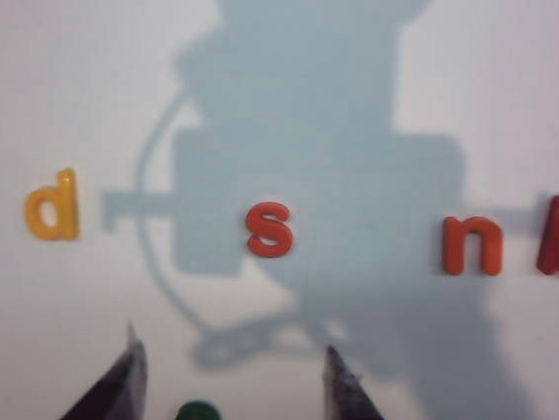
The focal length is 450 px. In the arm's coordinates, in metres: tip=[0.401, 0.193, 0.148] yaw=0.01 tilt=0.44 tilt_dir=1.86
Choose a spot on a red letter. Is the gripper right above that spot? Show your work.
Red letter: pixel (261, 225)
Going straight down, the gripper lands at: (287, 238)
Gap right in the picture ≈ -0.011 m
Gap up in the picture ≈ 0.005 m
Picture right, in the arm's axes = (cos(yaw), sin(yaw)) = (cos(0.01), sin(0.01)) = (1.000, 0.010)
Picture up, in the arm's axes = (-sin(yaw), cos(yaw)) = (-0.010, 1.000)
Move = gap right × picture right + gap up × picture up = -0.011 × (1.000, 0.010) + 0.005 × (-0.010, 1.000) = (-0.011, 0.005) m
Target = tip + move = (0.401, 0.193) + (-0.011, 0.005) = (0.390, 0.198) m
Length of the move = √((-0.011)² + 0.005²) = 0.012 m
Lined up (within 0.02 m)? 0.012 < 0.02, so yes
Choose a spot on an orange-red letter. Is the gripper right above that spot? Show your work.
Orange-red letter: pixel (457, 230)
Going straight down, the gripper lands at: (287, 238)
Gap right in the picture ≈ 0.070 m
Gap up in the picture ≈ 0.006 m
Picture right, in the arm's axes = (cos(yaw), sin(yaw)) = (cos(0.01), sin(0.01)) = (1.000, 0.010)
Picture up, in the arm's axes = (-sin(yaw), cos(yaw)) = (-0.010, 1.000)
Move = gap right × picture right + gap up × picture up = 0.070 × (1.000, 0.010) + 0.006 × (-0.010, 1.000) = (0.070, 0.007) m
Target = tip + move = (0.401, 0.193) + (0.070, 0.007) = (0.471, 0.200) m
Length of the move = √(0.070² + 0.007²) = 0.070 m
Lined up (within 0.02 m)? 0.070 ≥ 0.02, so no
